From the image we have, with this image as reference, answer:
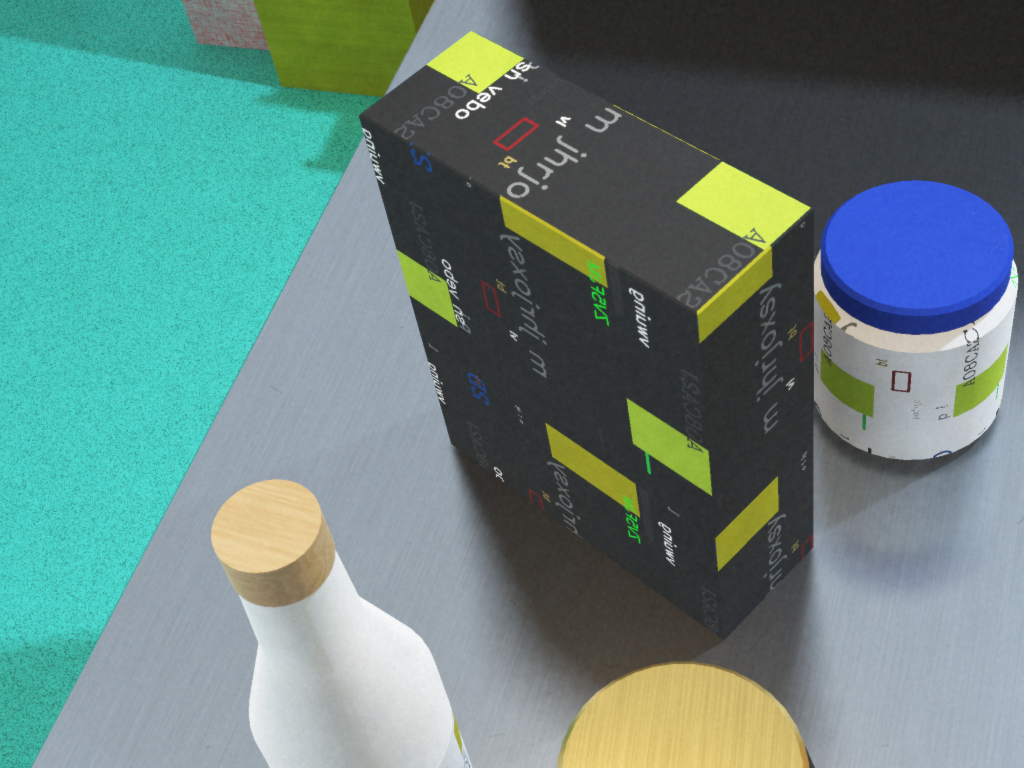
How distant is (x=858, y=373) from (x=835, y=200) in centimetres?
16.7

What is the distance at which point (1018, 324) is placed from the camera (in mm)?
731

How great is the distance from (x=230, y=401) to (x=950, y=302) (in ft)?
1.117

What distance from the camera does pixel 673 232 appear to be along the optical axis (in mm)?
522

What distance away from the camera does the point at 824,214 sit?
0.792 m

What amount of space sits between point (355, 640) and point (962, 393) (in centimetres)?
30.8

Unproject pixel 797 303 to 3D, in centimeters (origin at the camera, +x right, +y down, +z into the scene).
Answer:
(9.7, -2.7, 54.6)

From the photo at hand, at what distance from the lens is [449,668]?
0.659 m

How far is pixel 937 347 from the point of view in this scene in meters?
0.631

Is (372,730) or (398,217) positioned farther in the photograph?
(398,217)

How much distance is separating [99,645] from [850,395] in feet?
1.103

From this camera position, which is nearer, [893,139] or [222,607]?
[222,607]

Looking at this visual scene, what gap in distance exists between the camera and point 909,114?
0.829 meters

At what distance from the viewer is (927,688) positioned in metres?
0.623

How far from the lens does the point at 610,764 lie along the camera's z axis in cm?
49.8

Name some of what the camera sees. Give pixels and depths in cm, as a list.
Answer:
- box [609, 321]: 54.4 cm

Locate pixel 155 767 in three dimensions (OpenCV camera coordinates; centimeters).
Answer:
(-14.4, 15.5, 64.9)

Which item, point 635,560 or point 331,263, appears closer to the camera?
point 635,560
